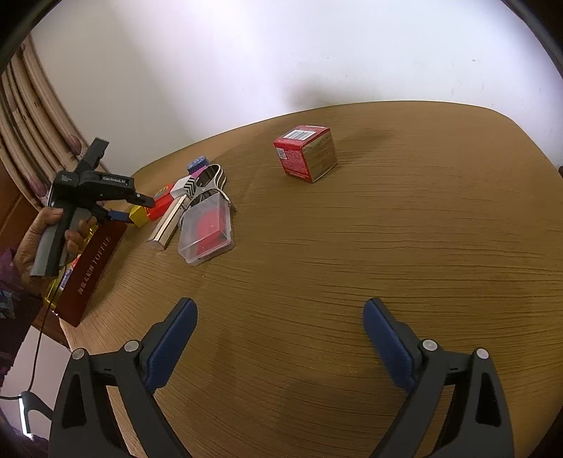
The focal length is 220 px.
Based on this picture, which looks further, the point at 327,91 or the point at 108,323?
the point at 327,91

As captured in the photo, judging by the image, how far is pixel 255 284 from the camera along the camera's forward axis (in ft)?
0.572

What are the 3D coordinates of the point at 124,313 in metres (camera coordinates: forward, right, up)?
(0.216, -0.196, -0.097)

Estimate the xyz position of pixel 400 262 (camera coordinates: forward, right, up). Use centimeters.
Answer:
(13.7, 8.9, -1.8)

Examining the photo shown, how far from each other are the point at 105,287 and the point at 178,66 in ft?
1.687

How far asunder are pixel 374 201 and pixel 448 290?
102 mm

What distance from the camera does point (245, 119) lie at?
461mm

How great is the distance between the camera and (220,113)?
46.4 cm

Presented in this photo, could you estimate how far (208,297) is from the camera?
0.183 meters

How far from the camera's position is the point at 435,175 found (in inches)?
6.70

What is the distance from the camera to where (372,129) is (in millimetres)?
262

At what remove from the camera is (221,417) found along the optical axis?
111 millimetres

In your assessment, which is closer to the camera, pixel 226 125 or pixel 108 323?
pixel 108 323

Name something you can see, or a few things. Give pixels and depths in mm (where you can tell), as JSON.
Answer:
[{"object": "red carton", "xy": [306, 153], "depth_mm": 206}, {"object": "clear case", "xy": [208, 229]}, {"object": "yellow block", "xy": [139, 216], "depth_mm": 335}, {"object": "silver bar", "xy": [169, 222], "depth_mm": 272}]

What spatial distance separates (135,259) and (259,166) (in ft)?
0.776

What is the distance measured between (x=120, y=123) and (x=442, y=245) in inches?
36.95

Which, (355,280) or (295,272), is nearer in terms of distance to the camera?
(355,280)

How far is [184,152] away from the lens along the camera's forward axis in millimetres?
546
